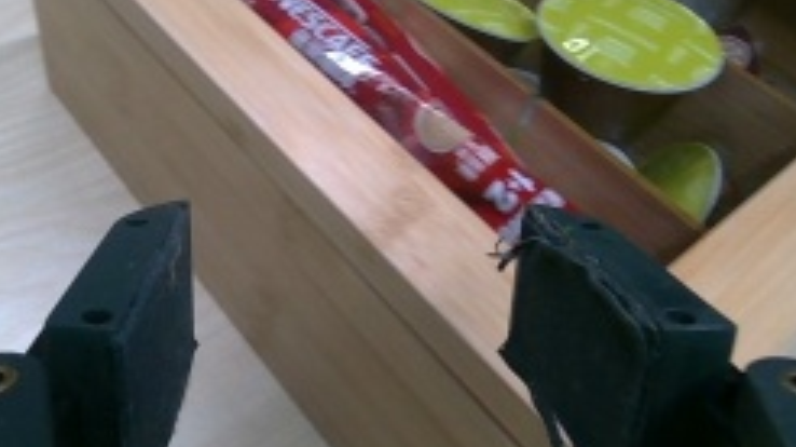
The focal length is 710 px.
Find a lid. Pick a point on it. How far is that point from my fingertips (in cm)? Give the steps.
Where the fingertips would meet: pixel (357, 270), depth: about 11.4 cm
Lid: pixel (619, 30), depth: about 20.7 cm
Forward = object depth - fingertip depth = 20.7 - 11.4 = 9.3 cm
Right of the fingertips: about 8.5 cm
Down from the fingertips: about -6.4 cm
Straight-line distance = sqrt(forward^2 + right^2 + down^2) = sqrt(9.3^2 + 8.5^2 + (-6.4)^2) = 14.1 cm
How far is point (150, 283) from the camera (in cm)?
8.2
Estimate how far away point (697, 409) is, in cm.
7.3
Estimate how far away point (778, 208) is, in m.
0.158
